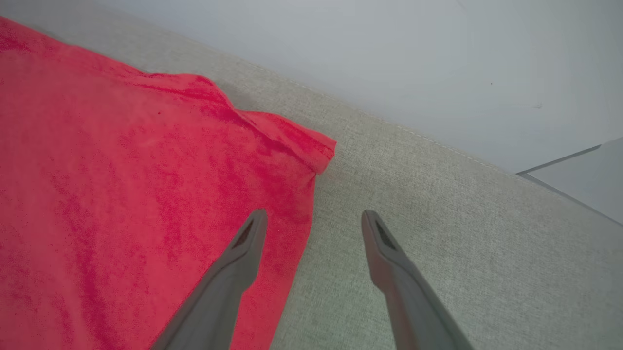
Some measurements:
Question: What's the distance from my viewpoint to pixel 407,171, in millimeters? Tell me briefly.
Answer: Pixel 407,171 appears at a camera distance of 200 mm.

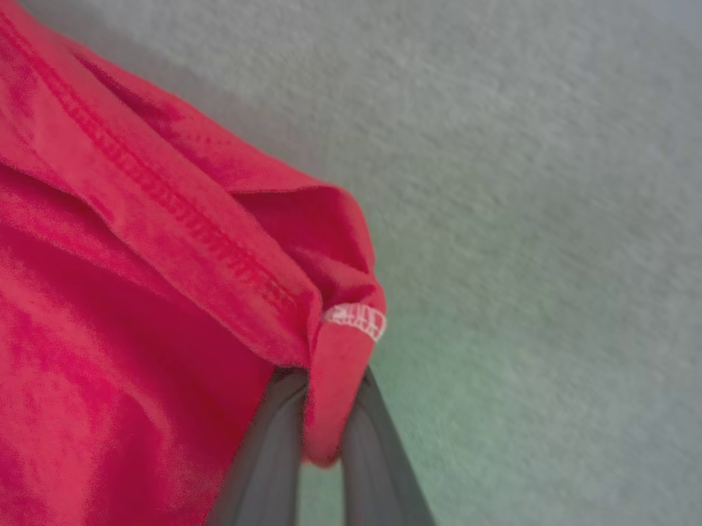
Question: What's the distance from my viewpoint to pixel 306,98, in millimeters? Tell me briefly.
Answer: Pixel 306,98 appears at a camera distance of 116 mm.

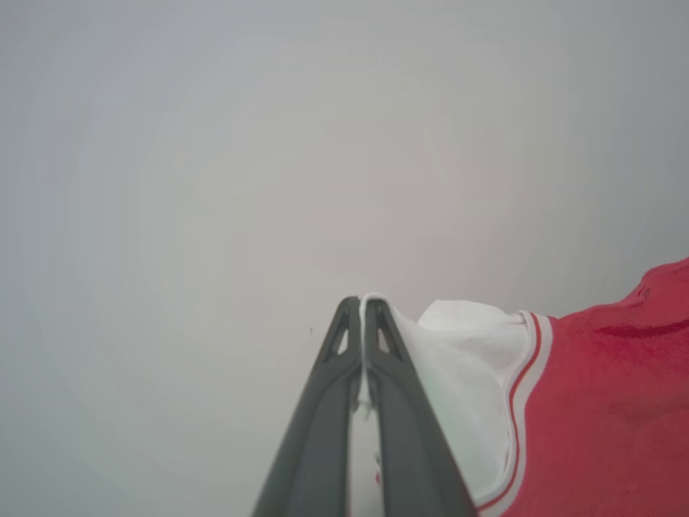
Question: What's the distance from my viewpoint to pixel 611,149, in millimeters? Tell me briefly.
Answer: Pixel 611,149 appears at a camera distance of 467 mm.

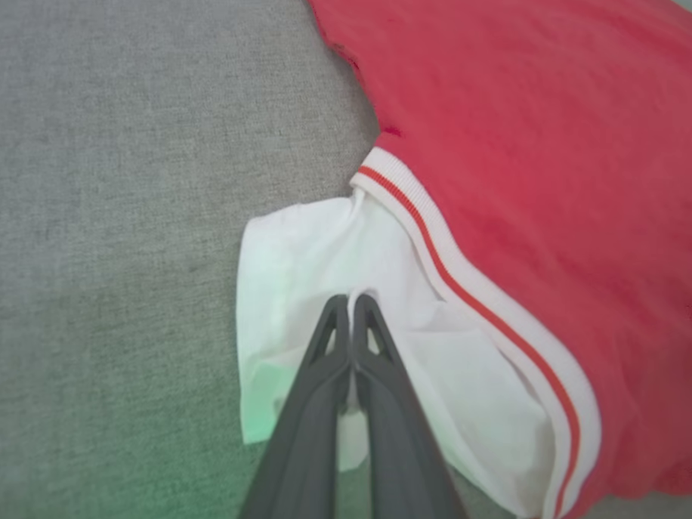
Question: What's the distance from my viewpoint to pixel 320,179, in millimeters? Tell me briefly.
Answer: Pixel 320,179 appears at a camera distance of 141 mm.

